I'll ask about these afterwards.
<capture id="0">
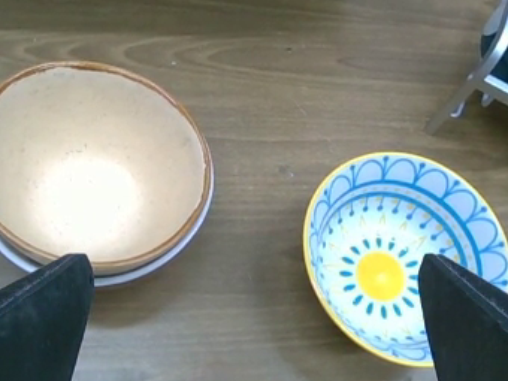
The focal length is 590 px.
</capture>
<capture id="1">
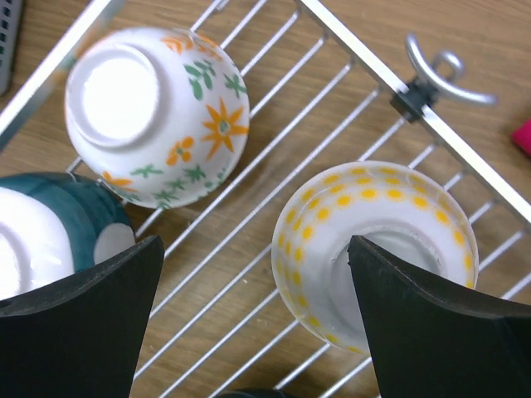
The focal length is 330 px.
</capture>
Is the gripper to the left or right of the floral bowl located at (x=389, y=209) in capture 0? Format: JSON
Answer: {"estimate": "left"}
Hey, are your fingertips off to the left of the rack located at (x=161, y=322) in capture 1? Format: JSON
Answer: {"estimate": false}
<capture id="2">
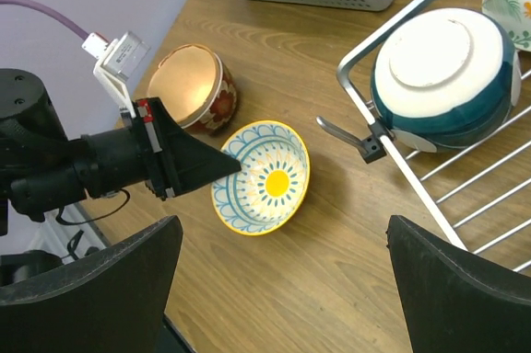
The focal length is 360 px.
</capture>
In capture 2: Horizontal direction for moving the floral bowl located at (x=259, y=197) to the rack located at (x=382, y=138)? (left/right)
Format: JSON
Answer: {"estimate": "right"}
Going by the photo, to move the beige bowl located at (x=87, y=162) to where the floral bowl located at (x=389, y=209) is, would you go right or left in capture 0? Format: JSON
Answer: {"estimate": "right"}
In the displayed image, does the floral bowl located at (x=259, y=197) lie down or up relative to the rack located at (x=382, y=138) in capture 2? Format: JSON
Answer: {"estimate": "down"}
